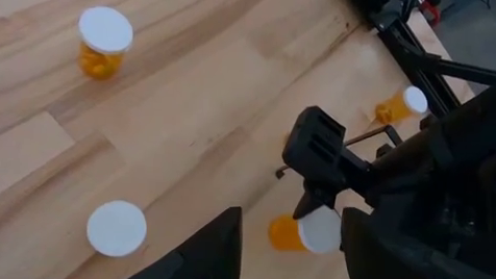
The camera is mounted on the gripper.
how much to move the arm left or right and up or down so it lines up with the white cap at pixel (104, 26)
Move 16.0 centimeters to the left and 7.1 centimeters up.

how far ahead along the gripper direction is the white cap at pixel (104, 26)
Roughly 23.7 centimeters ahead of the tips.

